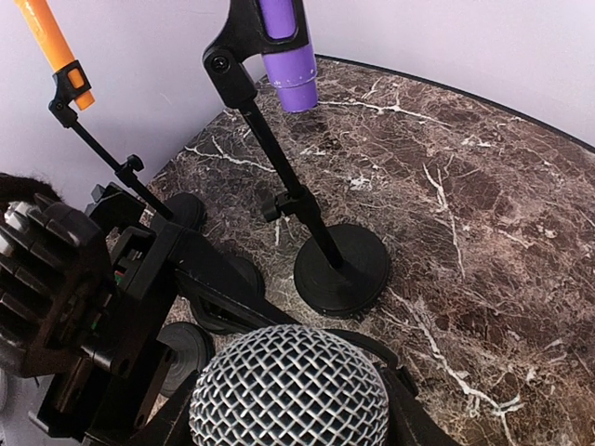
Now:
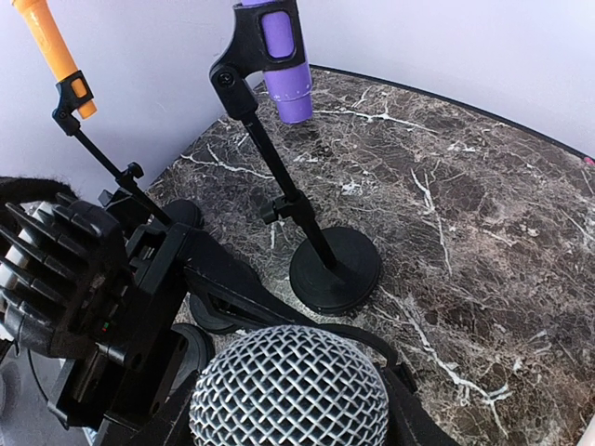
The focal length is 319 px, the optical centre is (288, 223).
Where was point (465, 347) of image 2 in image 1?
[476, 355]
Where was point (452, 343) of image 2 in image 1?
[463, 350]
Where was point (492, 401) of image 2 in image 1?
[502, 413]
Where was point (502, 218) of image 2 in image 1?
[518, 218]
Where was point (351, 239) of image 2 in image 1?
[359, 237]
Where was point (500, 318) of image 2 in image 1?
[514, 324]
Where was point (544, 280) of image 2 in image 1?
[561, 285]
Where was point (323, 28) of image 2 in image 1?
[332, 17]
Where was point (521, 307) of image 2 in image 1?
[536, 313]
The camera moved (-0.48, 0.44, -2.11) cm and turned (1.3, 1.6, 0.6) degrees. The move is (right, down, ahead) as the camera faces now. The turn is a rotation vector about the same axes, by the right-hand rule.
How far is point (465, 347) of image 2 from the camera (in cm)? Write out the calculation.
In image 1: (476, 355)
Lens distortion: too large to triangulate
Depth ≈ 28.7 cm
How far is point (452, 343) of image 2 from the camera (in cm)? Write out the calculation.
In image 1: (463, 350)
Lens distortion: too large to triangulate
Depth ≈ 29.5 cm
